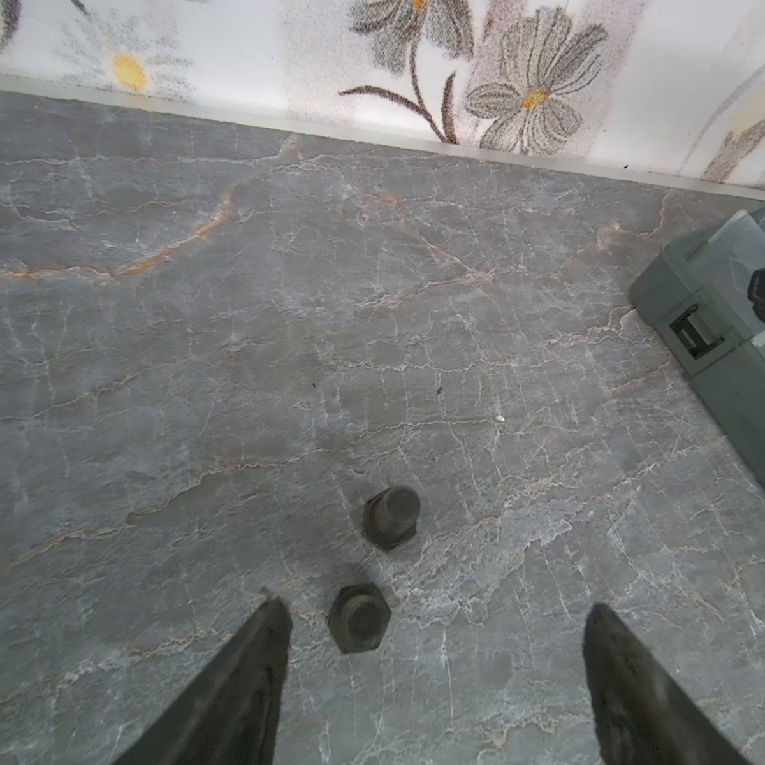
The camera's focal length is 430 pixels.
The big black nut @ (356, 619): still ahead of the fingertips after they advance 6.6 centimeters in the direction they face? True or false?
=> False
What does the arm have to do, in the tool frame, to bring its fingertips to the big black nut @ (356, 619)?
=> Left by 27 millimeters, down by 49 millimeters and forward by 36 millimeters
